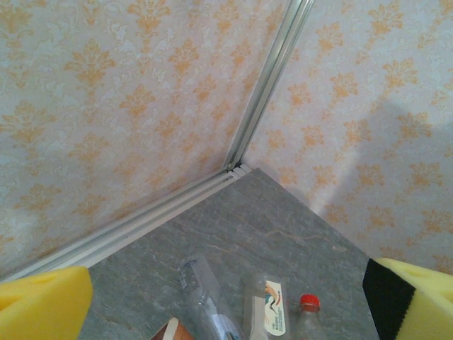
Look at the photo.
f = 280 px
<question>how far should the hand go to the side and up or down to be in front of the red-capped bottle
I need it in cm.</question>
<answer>right by 12.3cm, down by 31.7cm</answer>
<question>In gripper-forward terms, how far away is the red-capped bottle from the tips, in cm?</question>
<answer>19.8cm</answer>
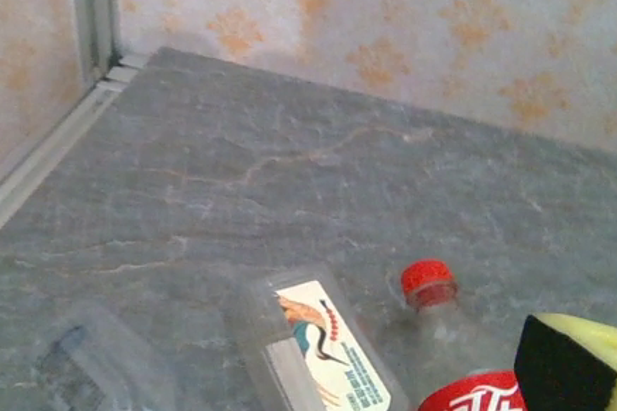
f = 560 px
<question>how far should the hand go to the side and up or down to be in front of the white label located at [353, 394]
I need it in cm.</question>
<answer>right by 5.1cm, down by 14.5cm</answer>
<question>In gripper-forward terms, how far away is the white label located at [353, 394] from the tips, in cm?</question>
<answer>10.9cm</answer>
